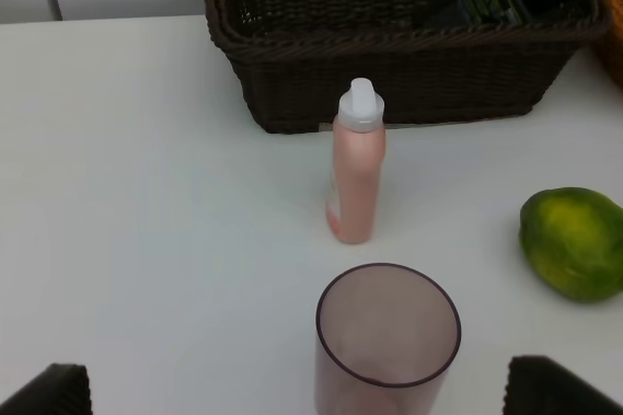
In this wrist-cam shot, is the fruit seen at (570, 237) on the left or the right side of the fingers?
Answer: right
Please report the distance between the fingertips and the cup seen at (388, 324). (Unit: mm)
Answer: 254 mm
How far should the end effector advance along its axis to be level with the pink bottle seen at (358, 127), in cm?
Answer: 29.4 cm
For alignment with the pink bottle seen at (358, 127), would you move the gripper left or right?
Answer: right
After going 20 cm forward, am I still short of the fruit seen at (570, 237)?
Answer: yes
